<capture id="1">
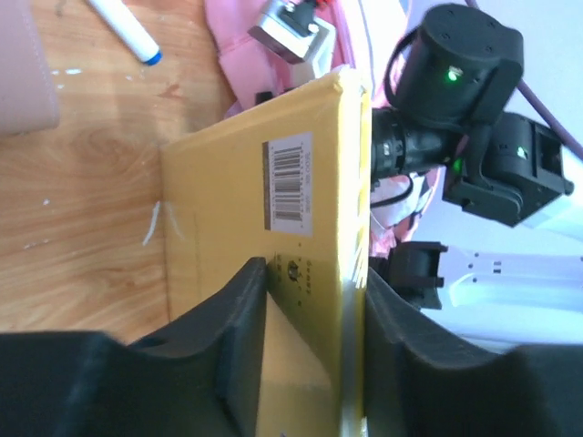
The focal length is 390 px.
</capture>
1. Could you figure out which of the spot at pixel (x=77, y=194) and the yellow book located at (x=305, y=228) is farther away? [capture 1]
the spot at pixel (x=77, y=194)
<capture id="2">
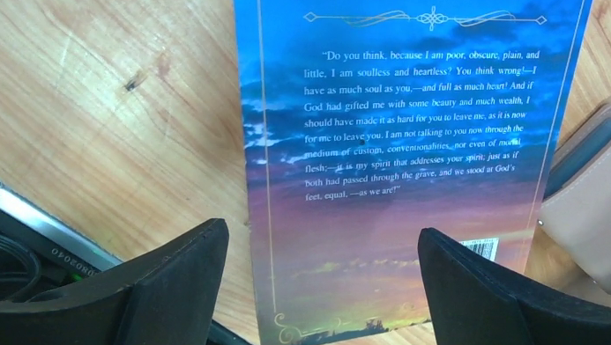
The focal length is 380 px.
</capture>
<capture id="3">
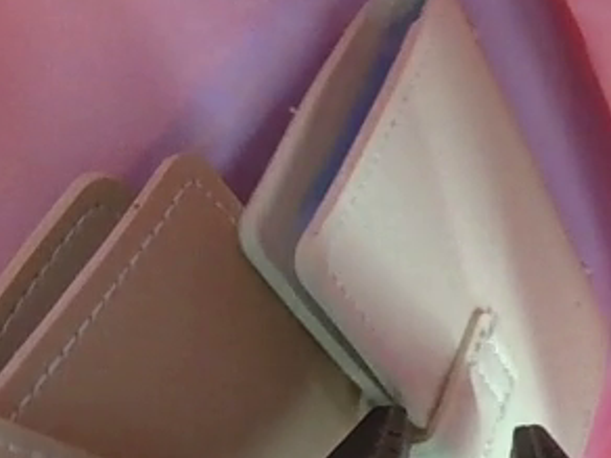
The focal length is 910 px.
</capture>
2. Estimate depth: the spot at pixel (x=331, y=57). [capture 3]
around 14.3 cm
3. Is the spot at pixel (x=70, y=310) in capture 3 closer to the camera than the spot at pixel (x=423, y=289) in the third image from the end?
yep
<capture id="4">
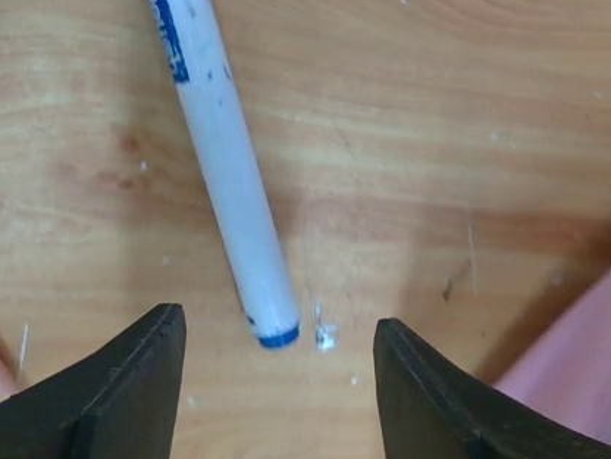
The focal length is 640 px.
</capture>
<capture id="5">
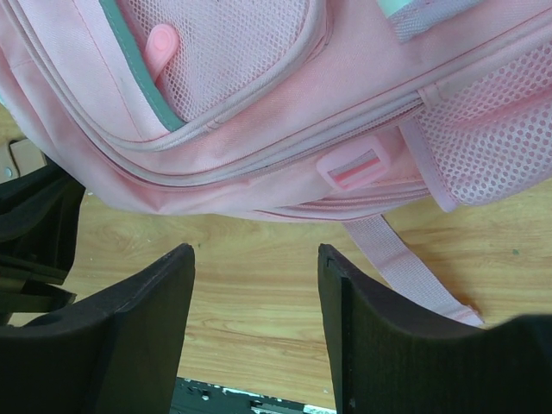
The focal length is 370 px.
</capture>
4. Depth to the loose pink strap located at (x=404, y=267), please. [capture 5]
around 24.6 cm
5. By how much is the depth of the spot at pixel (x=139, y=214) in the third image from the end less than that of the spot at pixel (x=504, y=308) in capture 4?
9.9 cm
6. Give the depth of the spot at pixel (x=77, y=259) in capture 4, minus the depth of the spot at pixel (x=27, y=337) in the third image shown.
6.8 cm
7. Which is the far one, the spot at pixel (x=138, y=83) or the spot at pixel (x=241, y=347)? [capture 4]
the spot at pixel (x=241, y=347)
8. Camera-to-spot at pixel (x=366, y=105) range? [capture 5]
around 14.3 cm
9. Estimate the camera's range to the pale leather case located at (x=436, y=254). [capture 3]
around 14.8 cm
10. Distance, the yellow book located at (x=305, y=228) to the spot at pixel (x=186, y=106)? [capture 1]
around 23.3 cm
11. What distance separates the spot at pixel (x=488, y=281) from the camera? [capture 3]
around 16.1 cm
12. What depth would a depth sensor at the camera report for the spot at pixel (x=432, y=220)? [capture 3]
around 14.7 cm
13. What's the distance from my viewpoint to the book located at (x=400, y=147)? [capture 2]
around 16.1 cm
